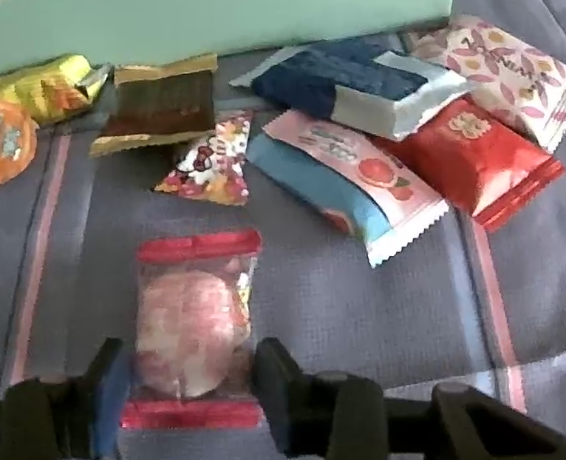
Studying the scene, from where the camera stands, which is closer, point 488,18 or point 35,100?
point 35,100

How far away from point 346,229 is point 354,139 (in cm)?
3.7

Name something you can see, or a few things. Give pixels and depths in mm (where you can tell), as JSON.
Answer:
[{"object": "yellow-green packet", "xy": [38, 89], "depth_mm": 214}, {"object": "mint-green box", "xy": [95, 29], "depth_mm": 221}, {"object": "clear pink candy packet", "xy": [191, 317]}, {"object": "red pack", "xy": [476, 155], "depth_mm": 183}, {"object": "brown bar", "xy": [162, 103], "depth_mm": 214}, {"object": "blue pack", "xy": [347, 80], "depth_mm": 204}]

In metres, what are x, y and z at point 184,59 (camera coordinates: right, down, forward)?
(-0.045, -0.080, 0.246)

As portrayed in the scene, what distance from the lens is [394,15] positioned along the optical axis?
24.5cm

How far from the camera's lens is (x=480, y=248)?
0.616 feet

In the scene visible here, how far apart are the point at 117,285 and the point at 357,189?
0.295ft

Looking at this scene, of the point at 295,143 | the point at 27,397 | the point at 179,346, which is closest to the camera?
the point at 27,397

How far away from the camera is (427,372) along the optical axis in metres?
0.165

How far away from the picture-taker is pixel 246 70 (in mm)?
244

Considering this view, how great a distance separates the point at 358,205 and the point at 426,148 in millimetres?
36

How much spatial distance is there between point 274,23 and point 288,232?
0.104m

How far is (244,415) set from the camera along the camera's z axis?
0.132 metres

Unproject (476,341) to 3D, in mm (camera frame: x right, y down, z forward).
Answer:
(64, 36, 169)

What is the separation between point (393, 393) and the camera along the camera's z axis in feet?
0.529

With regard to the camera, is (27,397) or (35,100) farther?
(35,100)

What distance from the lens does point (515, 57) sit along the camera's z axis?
22.5cm

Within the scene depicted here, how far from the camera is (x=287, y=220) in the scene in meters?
0.199
